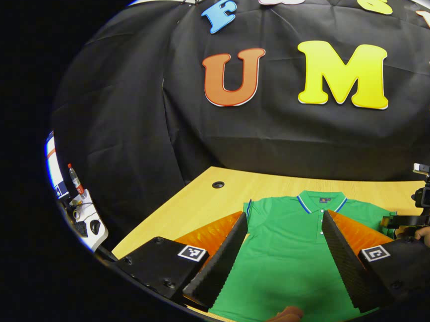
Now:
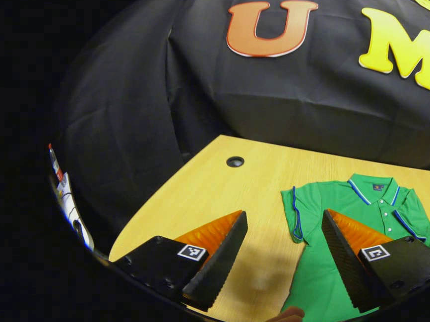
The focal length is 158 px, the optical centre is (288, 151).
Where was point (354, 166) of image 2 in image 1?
[309, 184]
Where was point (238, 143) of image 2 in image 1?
[222, 172]
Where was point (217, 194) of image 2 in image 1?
[203, 205]
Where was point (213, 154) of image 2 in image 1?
[203, 180]
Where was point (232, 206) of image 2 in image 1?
[211, 212]
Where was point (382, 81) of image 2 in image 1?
[320, 112]
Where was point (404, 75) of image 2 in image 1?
[340, 101]
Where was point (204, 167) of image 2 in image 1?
[197, 188]
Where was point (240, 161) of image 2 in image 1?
[222, 184]
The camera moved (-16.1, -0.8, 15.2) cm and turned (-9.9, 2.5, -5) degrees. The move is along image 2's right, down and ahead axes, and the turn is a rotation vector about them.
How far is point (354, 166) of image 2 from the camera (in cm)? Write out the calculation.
In image 1: (309, 184)
Lens distortion: too large to triangulate
Estimated depth ≈ 46.1 cm
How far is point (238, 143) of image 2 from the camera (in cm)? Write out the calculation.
In image 1: (222, 172)
Lens distortion: too large to triangulate
Estimated depth ≈ 50.5 cm
